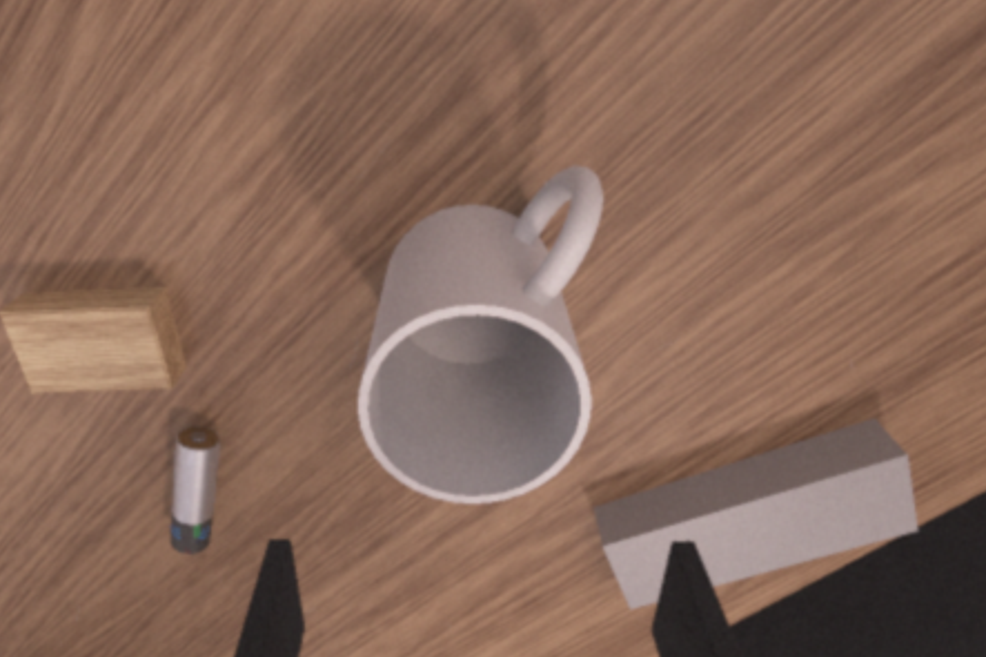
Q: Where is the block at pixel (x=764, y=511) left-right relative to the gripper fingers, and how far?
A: right by 146 millimetres
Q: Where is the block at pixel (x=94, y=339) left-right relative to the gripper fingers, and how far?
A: left by 158 millimetres
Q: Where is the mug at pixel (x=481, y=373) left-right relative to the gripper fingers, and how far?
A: right by 11 millimetres
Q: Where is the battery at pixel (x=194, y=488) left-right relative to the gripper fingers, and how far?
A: left by 129 millimetres
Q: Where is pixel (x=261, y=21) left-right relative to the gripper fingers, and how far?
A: left by 75 millimetres
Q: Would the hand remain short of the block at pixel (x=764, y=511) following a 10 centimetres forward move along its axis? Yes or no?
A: yes
